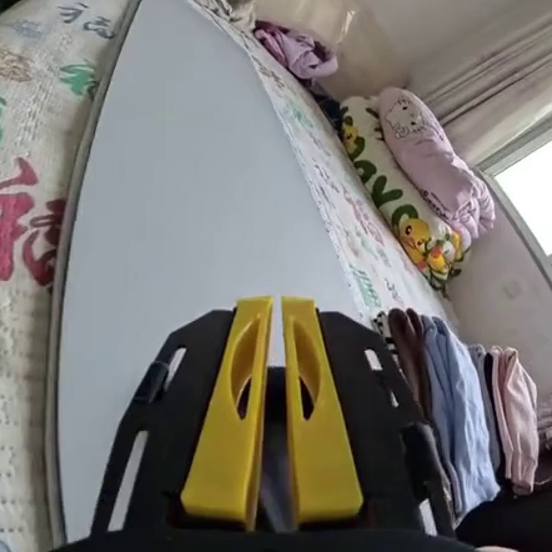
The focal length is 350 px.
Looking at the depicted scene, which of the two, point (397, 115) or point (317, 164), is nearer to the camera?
point (317, 164)

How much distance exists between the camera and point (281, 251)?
1.680 ft

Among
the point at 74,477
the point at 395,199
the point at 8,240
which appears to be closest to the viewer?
the point at 74,477

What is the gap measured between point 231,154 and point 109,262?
369 mm

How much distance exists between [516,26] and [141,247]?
9.892 feet

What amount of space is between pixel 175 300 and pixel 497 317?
2.002 metres

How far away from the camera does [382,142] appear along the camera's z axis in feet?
5.705

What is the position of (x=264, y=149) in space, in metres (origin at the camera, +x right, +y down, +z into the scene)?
(-0.025, -0.267, 0.711)

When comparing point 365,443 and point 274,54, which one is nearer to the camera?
point 365,443

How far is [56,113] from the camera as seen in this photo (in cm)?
32.1

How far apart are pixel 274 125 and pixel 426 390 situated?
74.3 centimetres

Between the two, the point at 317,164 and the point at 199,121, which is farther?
the point at 317,164

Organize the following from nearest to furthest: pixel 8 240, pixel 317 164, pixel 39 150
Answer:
pixel 8 240 < pixel 39 150 < pixel 317 164

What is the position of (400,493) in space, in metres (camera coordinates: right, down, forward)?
(0.025, 0.043, 0.059)

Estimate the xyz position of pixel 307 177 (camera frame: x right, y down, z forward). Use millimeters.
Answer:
(80, -247, 861)

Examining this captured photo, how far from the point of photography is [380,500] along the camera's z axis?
5.8 cm

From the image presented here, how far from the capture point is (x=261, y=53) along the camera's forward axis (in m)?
1.544

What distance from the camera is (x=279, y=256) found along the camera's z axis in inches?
19.48

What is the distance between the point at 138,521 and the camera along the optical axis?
5.5 cm

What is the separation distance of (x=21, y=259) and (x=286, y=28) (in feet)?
7.252

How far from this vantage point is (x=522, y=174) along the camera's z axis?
2055 millimetres

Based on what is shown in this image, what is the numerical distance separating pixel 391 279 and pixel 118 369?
34.47 inches

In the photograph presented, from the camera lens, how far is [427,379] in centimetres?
64.1
